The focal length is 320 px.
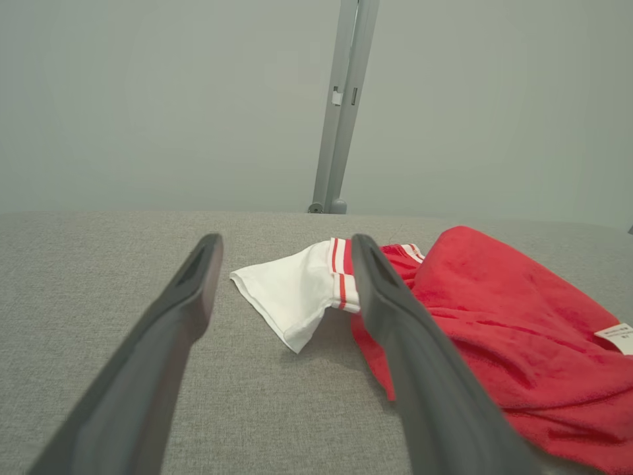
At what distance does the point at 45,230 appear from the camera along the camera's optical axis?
13.27 inches

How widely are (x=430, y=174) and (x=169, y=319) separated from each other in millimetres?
821

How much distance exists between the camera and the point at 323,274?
27.3 centimetres

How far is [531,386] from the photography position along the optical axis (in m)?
0.21

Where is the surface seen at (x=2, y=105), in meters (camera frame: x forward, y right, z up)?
(0.527, -0.607, 0.257)

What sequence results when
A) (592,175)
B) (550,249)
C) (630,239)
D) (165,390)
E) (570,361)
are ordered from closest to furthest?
(165,390) → (570,361) → (550,249) → (630,239) → (592,175)

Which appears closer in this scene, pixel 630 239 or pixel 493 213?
pixel 630 239

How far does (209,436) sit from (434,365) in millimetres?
178

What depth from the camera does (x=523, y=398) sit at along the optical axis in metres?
0.20

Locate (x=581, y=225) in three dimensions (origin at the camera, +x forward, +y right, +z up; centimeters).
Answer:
(58.9, 45.0, 2.1)

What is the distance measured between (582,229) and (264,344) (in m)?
0.58

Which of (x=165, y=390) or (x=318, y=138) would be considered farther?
(x=318, y=138)

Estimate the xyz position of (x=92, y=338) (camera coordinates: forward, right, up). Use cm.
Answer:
(22.7, -17.1, -7.8)

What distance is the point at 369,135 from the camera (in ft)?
2.39

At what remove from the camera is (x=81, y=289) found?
0.27 metres

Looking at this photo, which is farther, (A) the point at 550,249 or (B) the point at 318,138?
(B) the point at 318,138

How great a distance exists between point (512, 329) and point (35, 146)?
0.83m

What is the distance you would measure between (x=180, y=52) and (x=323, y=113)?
0.982 ft

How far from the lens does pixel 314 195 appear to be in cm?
77.3

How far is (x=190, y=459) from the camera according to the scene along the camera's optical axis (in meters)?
0.18

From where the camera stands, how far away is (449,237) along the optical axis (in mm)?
293

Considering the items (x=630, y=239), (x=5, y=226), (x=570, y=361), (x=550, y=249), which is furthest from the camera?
(x=630, y=239)

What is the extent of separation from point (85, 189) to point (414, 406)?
800 mm
